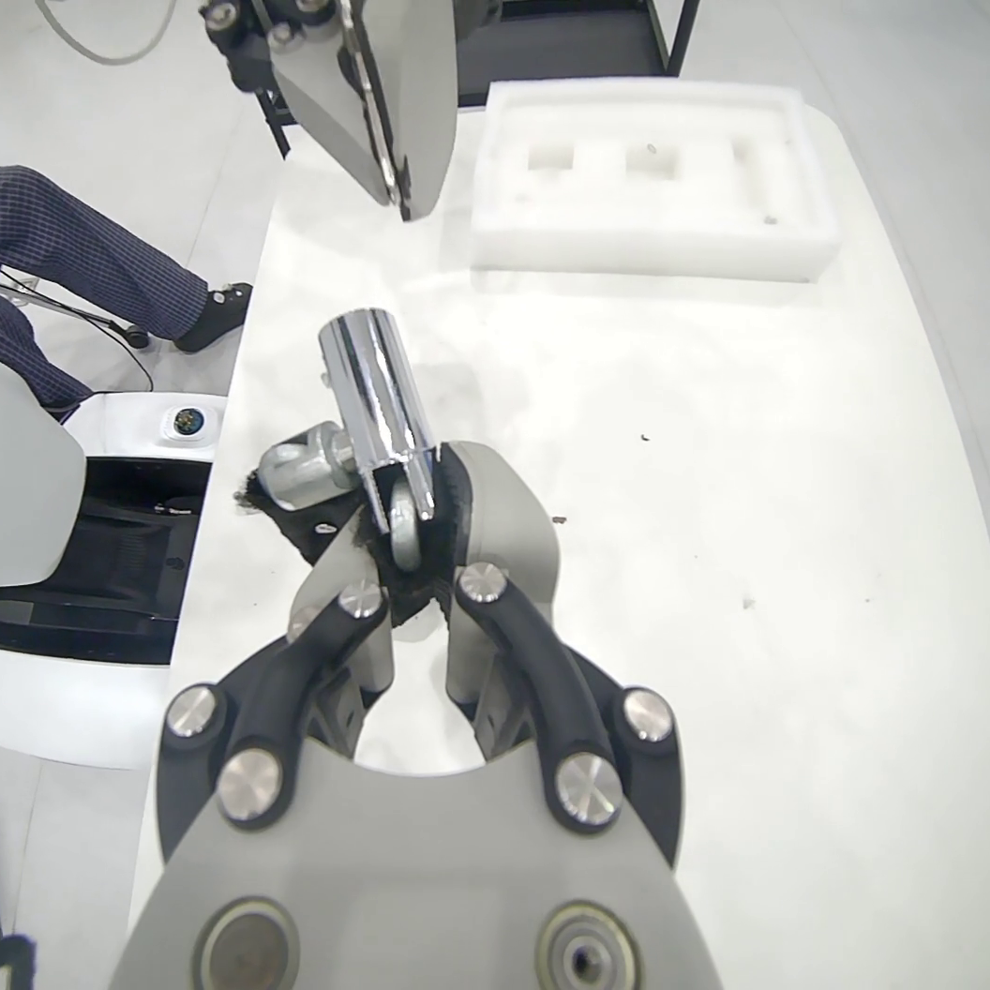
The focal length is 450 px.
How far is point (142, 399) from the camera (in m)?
0.768
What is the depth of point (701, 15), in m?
1.417
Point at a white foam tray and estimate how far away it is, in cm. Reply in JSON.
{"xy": [651, 180], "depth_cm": 37.8}
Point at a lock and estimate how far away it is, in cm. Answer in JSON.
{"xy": [372, 388], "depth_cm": 10.1}
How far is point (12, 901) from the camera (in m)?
0.822
